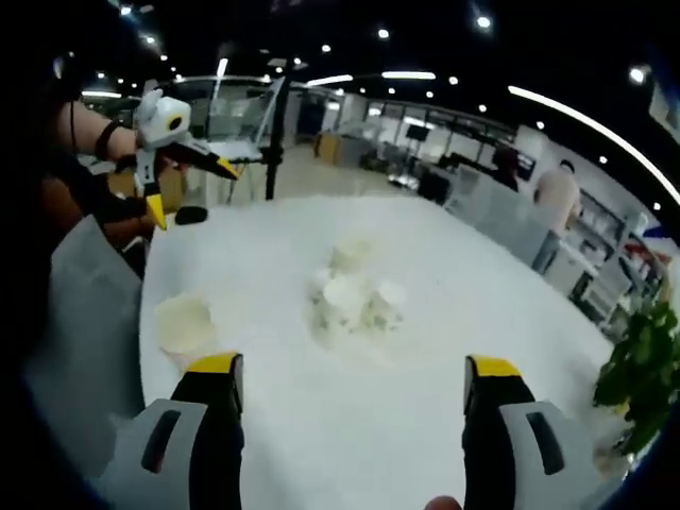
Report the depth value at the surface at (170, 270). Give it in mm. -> 331 millimeters
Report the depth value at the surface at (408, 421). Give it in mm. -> 224 millimeters
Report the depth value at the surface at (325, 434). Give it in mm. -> 195 millimeters
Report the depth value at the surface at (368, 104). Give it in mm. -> 4628 millimeters
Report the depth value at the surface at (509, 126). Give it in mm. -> 3452 millimeters
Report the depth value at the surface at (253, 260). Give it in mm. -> 419 millimeters
